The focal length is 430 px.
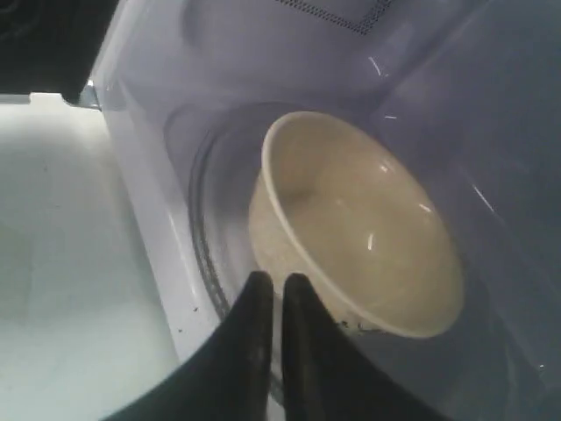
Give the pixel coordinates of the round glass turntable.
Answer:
[206, 254]

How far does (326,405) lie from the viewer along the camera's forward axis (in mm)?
62

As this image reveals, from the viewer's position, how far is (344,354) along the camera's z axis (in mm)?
79

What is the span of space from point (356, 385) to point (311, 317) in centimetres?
2.4

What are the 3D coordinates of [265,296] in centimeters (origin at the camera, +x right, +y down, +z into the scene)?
(-0.3, 2.4, 10.1)

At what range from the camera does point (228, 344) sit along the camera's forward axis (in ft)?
0.264

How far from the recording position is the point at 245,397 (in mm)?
64

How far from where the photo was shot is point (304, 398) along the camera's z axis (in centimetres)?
6.7

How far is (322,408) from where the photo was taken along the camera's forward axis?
6.2 cm

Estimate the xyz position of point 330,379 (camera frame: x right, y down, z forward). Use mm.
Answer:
(8, 30, 70)

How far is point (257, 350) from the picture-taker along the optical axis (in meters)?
0.079

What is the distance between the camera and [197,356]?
77 millimetres
